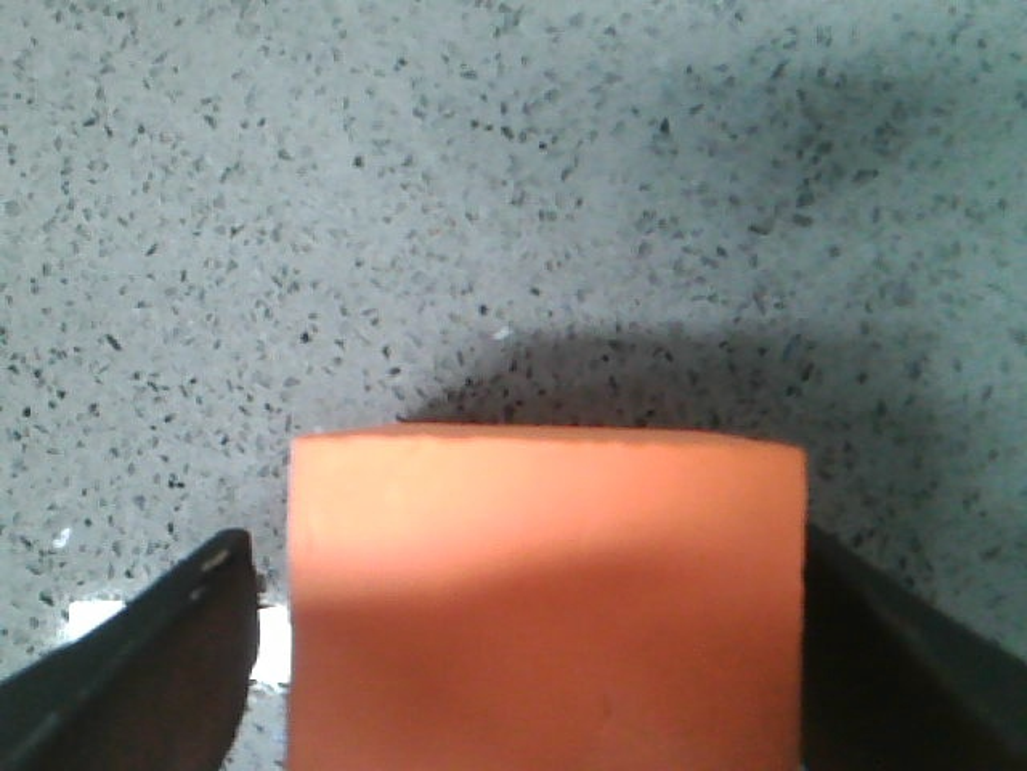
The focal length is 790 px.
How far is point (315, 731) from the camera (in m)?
0.090
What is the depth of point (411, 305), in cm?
15.5
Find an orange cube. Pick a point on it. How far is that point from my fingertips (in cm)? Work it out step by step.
Where the fingertips would meet: at (528, 584), depth ≈ 11.7 cm
Orange cube: at (546, 593), depth ≈ 9.0 cm
Forward = object depth - fingertip depth = 9.0 - 11.7 = -2.7 cm
Right of the fingertips ≈ 0.1 cm
Down from the fingertips ≈ -0.6 cm
Distance = sqrt(forward^2 + right^2 + down^2) = sqrt((-2.7)^2 + 0.1^2 + (-0.6)^2) = 2.8 cm
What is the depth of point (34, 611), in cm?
15.4
